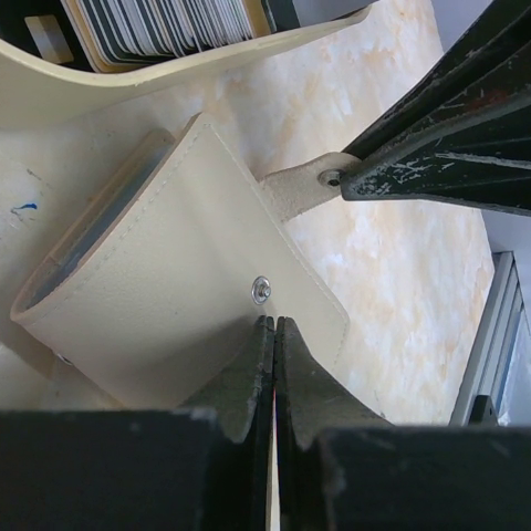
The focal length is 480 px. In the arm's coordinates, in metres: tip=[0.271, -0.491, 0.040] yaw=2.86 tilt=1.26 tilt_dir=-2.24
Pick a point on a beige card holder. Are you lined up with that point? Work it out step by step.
Beige card holder: pixel (134, 299)
Where the gripper would land if it went straight down: (212, 331)
Error right in the picture ≈ -0.049 m
Error up in the picture ≈ 0.005 m
Picture right, in the arm's axes = (cos(yaw), sin(yaw)) = (cos(2.86), sin(2.86)) = (-0.961, 0.278)
Picture up, in the arm's axes = (-sin(yaw), cos(yaw)) = (-0.278, -0.961)
Move = error right · picture right + error up · picture up = -0.049 · (-0.961, 0.278) + 0.005 · (-0.278, -0.961) = (0.046, -0.018) m
New position = tip + move = (0.271, -0.491) + (0.046, -0.018) = (0.317, -0.509) m
Length of the move = √(0.046² + (-0.018)²) = 0.049 m
Lined up (within 0.02 m)? 0.049 ≥ 0.02, so no
